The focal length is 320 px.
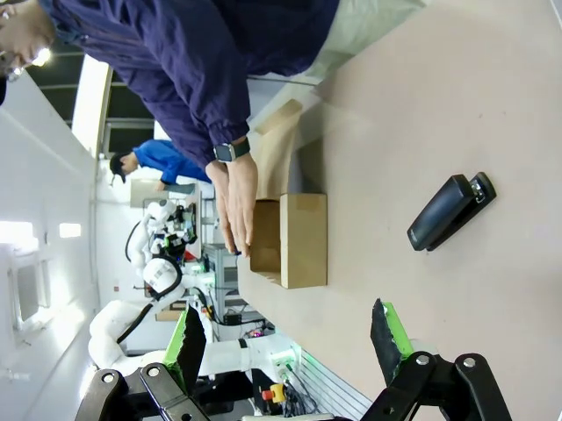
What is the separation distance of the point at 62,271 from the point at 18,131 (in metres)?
2.046

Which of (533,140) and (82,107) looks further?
(82,107)

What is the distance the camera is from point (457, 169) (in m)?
0.332

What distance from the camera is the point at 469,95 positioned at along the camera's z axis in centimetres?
30.5

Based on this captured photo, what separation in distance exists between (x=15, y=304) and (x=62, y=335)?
1.373m

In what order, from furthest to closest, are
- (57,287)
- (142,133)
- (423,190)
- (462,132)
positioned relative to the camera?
(142,133), (57,287), (423,190), (462,132)

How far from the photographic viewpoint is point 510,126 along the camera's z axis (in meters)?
0.260

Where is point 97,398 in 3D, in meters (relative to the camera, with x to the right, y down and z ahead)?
(-0.056, 0.055, 0.075)

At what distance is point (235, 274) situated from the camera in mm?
2610

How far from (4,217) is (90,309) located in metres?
3.150

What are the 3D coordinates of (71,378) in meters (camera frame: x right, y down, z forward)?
(-2.672, 2.046, 3.071)

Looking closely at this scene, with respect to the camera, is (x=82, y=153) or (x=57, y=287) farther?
(x=82, y=153)

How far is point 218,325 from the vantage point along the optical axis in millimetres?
2626

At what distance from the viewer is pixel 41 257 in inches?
109.77

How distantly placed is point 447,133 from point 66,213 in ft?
15.320

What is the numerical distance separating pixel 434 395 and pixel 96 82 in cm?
685.0

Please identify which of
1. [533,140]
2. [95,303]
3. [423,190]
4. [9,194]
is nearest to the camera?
[533,140]

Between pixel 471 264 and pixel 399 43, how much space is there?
1.084ft

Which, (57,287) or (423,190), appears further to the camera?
(57,287)

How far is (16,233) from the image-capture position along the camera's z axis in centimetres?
218.3

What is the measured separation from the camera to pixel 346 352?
0.551m

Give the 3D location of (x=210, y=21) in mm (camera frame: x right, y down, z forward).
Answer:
(-117, -324, 449)

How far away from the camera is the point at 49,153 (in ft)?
9.914
